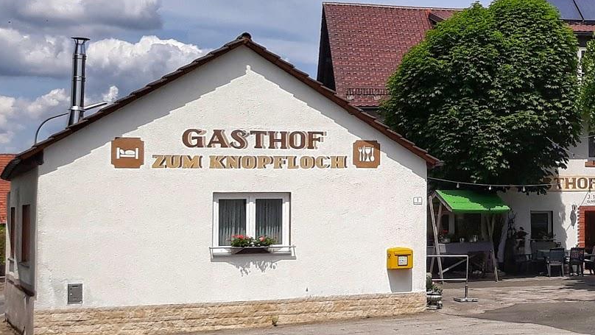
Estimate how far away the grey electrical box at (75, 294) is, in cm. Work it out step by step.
Edge pixels: (74, 283), (74, 304)
Actual size: about 37.5 cm
Size in the image = 304 - 283 = 21 px
Focal length: about 950 px
Depth = focal length * actual size / size in the image = 950 * 37.5 / 21 = 1696.4 cm
